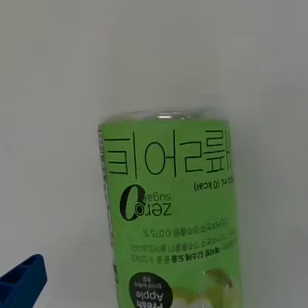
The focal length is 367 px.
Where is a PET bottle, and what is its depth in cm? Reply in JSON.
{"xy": [177, 277], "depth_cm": 15.7}
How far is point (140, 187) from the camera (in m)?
0.153
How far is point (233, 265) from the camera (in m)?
0.171
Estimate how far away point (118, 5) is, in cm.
21.0
